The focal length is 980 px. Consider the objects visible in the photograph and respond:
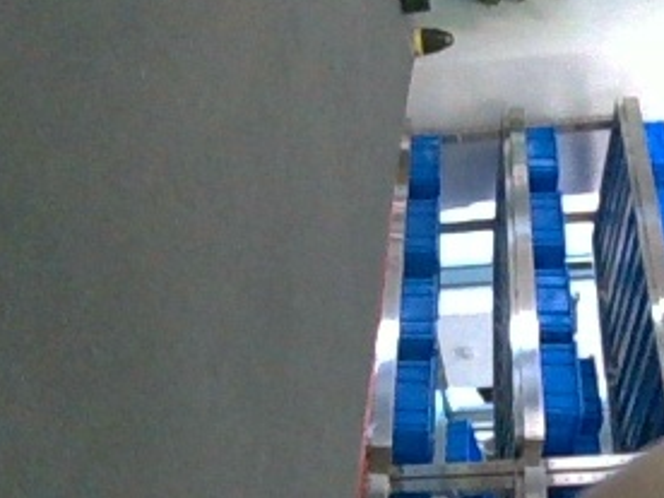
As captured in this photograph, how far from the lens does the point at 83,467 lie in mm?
371

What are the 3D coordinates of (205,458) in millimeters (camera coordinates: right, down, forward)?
(-64, 108, 500)

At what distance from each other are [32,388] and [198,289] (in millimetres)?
179

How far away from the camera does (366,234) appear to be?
3.226 feet

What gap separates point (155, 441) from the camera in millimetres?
439

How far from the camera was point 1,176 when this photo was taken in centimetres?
33.9

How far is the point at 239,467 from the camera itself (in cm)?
55.1

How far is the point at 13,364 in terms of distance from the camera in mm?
334

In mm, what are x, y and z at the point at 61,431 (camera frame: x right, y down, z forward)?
(-96, 66, 358)

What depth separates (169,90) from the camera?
0.504 metres

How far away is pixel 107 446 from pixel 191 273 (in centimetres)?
13.3

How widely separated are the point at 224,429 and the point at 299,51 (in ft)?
1.184

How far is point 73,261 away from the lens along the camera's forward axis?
38.3 cm

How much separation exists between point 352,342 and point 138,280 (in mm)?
447

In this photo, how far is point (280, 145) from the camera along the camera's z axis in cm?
70.7

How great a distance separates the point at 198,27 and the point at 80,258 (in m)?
0.213

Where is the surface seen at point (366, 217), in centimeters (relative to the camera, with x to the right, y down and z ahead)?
(3.8, -3.2, 99.1)

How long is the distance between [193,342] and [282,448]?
6.69 inches
